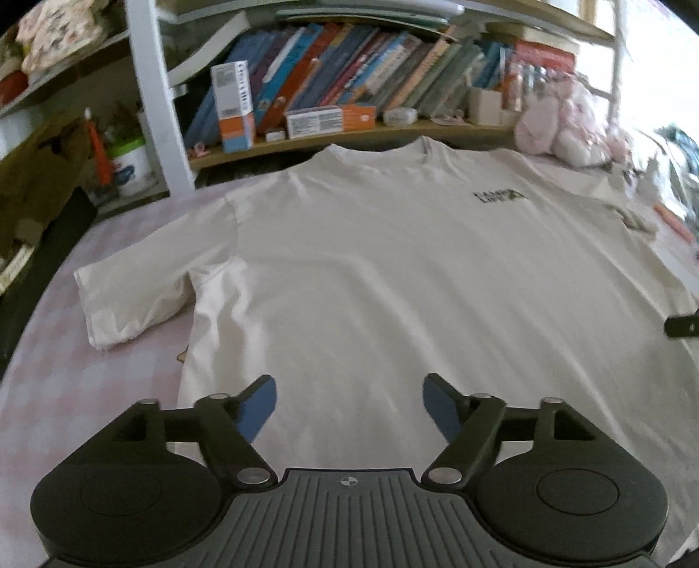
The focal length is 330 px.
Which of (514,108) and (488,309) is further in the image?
(514,108)

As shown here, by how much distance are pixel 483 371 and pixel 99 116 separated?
0.819 metres

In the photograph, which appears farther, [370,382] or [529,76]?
[529,76]

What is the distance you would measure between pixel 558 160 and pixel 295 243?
21.07 inches

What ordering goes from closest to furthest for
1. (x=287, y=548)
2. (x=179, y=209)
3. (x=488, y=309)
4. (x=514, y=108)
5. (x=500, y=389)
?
(x=287, y=548)
(x=500, y=389)
(x=488, y=309)
(x=179, y=209)
(x=514, y=108)

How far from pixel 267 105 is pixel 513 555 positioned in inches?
22.96

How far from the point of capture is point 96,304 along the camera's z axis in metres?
0.261

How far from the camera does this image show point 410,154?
0.458m

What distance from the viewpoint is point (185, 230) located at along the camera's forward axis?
13.65 inches

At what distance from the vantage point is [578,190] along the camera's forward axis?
0.389 metres

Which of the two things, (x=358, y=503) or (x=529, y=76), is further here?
(x=529, y=76)

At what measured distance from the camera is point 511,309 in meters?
0.224

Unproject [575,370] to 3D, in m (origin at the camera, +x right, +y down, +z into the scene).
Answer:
(0.151, 0.047, 0.178)

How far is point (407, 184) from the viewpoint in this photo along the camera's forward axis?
1.266 feet

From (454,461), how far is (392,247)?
0.240 meters

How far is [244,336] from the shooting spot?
217mm

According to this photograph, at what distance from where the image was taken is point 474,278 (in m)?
0.252

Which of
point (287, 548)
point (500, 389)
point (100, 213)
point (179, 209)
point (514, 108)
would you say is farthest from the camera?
point (514, 108)

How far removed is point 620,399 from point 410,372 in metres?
0.153

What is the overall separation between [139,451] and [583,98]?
0.738 meters

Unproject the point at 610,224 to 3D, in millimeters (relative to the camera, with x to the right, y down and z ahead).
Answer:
(324, -95, 303)

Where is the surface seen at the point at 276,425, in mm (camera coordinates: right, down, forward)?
(-41, 69, 170)

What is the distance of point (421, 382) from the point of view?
0.186 meters
